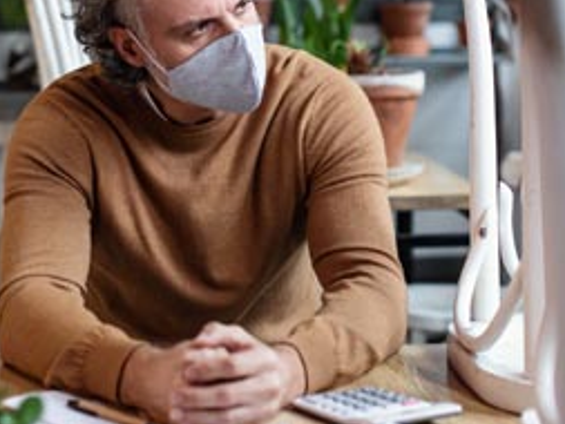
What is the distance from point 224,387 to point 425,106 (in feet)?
12.8

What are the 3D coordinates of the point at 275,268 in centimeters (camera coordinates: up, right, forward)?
(-7, -1, 211)

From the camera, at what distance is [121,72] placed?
81.6 inches

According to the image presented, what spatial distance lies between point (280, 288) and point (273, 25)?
310 centimetres

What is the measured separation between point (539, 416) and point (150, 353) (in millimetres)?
435

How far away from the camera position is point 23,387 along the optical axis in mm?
1672

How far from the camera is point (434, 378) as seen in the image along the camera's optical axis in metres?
1.68

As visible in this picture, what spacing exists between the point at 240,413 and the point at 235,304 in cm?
63

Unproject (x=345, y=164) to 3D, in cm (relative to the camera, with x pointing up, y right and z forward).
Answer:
(6, 8, 201)

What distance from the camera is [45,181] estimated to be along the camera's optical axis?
6.43ft

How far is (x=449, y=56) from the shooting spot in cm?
506

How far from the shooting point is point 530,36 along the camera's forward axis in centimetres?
66

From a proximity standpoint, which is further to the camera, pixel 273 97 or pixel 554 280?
pixel 273 97

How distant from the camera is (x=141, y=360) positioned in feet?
5.10

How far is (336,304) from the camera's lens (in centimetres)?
180

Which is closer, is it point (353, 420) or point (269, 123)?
point (353, 420)

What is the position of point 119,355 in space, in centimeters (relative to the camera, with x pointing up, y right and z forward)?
(-14, -16, 159)

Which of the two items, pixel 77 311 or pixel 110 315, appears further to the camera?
pixel 110 315

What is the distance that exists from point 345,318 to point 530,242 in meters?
0.44

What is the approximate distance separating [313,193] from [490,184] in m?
0.39

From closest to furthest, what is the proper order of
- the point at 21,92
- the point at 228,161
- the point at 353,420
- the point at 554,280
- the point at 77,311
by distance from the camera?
the point at 554,280 < the point at 353,420 < the point at 77,311 < the point at 228,161 < the point at 21,92

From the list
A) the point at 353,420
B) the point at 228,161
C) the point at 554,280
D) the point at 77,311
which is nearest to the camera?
the point at 554,280

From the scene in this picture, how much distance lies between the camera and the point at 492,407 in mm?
1527
